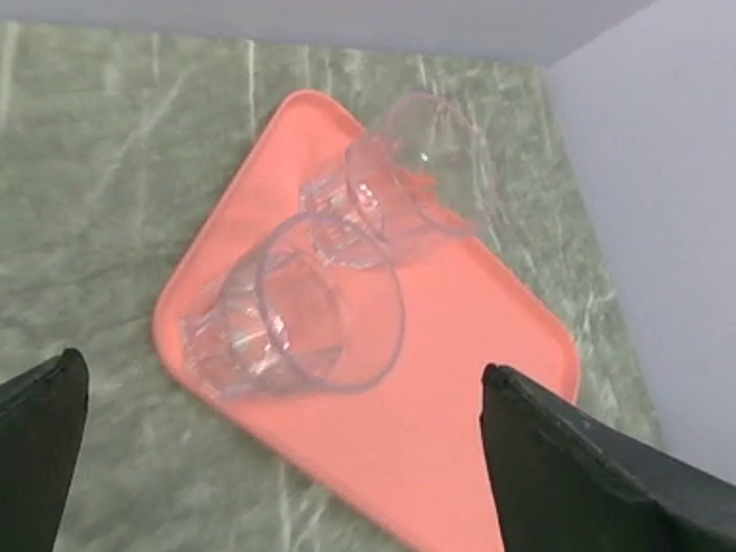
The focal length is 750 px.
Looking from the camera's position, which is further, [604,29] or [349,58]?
[604,29]

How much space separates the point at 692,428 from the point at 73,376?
0.64 meters

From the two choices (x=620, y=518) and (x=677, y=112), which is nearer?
(x=620, y=518)

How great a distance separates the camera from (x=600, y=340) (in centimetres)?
63.9

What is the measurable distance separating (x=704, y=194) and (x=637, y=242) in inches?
2.79

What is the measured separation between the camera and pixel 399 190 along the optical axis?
0.51 m

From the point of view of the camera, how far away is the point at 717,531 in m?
0.07

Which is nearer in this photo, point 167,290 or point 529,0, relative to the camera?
point 167,290

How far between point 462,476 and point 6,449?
0.40 m

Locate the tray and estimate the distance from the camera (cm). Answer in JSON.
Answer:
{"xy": [449, 457], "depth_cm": 47.8}

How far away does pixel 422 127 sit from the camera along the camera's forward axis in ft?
1.84

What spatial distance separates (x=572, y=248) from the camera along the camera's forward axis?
0.65m

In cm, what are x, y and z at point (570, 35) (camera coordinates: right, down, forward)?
(17.3, -20.7, 66.2)

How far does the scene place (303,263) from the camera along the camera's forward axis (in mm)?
444

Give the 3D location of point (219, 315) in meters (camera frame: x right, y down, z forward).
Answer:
(-0.079, 0.021, 0.392)

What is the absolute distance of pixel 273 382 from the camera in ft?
1.32

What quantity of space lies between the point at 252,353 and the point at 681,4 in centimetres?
47.5

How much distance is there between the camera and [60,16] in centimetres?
38.2
